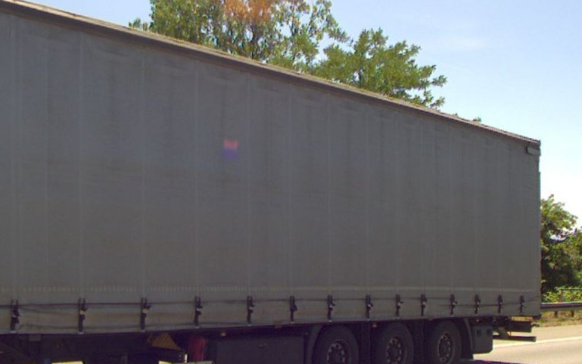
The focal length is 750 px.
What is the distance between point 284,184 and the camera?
9546 mm

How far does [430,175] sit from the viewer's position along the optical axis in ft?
38.8

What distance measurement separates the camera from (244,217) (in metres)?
8.99

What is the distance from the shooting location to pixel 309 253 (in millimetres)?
9748

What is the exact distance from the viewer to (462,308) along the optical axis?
1218 centimetres

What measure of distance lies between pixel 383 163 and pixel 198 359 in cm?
416

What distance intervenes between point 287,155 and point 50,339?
3.72 metres

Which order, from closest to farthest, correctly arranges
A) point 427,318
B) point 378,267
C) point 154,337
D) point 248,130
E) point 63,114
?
point 63,114 < point 154,337 < point 248,130 < point 378,267 < point 427,318

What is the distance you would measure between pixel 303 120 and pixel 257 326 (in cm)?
263

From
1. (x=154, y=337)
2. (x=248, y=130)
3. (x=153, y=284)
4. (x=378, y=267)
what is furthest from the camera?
(x=378, y=267)

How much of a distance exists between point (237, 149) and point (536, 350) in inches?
377

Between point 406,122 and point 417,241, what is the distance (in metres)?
1.69

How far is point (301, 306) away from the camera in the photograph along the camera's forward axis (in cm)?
954

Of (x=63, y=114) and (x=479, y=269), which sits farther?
(x=479, y=269)

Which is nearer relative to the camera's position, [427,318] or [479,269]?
[427,318]

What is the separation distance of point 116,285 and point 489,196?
7446 millimetres

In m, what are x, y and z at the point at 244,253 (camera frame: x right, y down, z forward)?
(-0.57, 0.81, 8.95)

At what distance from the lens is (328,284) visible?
993 cm

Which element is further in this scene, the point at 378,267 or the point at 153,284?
the point at 378,267

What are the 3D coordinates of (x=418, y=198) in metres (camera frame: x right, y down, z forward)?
(1.88, 0.26, 11.58)

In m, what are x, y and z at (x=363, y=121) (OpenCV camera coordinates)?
(0.98, -0.79, 10.82)

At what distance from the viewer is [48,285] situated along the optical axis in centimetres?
699

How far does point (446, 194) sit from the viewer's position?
1213cm
